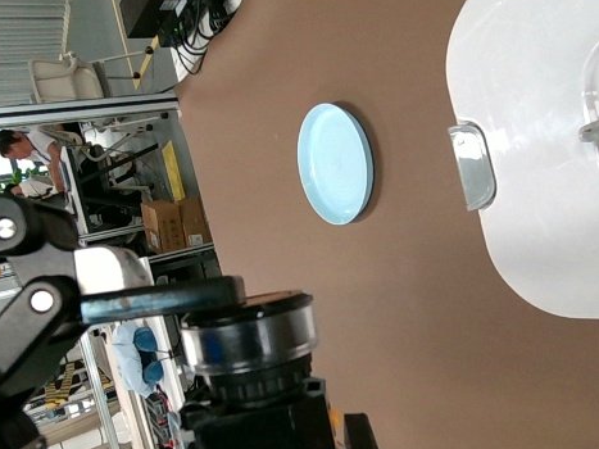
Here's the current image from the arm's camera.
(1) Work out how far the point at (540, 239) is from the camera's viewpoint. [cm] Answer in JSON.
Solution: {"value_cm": 32.9}
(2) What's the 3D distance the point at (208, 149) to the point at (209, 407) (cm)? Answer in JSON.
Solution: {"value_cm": 115.9}
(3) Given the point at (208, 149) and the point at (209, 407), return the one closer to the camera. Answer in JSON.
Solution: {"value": "point at (209, 407)"}
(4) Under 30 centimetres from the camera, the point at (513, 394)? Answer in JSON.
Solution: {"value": false}
